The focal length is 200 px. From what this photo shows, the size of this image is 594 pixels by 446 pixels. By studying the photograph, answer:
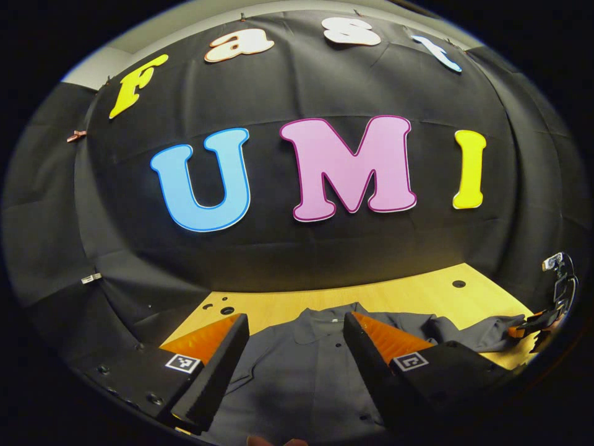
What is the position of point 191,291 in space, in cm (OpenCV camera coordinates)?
(-46.1, 33.8, 73.1)

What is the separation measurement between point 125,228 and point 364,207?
0.861 meters

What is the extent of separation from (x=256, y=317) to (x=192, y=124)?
2.316ft

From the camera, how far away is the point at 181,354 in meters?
0.068

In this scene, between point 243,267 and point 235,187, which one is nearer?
point 235,187

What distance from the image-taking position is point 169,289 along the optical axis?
683 mm

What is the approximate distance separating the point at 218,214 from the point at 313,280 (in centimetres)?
39.4

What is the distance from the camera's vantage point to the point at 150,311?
612 mm

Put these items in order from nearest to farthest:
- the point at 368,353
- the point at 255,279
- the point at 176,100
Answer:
the point at 368,353 → the point at 176,100 → the point at 255,279

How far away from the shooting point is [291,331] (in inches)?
18.83

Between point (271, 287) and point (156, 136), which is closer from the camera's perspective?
point (156, 136)

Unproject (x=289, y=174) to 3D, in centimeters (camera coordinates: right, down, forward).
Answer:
(-1.8, -14.1, 49.8)

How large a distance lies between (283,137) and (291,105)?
0.105m

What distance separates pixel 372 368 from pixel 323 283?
60.6 cm

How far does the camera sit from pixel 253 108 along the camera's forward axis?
43.6cm

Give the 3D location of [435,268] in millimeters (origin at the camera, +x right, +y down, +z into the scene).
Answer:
(526, 191, 598)

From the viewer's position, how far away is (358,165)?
464mm

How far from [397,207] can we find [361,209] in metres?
0.107

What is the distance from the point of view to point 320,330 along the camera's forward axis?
466 mm

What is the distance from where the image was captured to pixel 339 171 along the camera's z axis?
1.559 ft

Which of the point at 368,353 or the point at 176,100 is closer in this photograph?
the point at 368,353

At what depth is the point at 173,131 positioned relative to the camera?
454 millimetres

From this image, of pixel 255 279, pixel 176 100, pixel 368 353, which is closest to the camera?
pixel 368 353
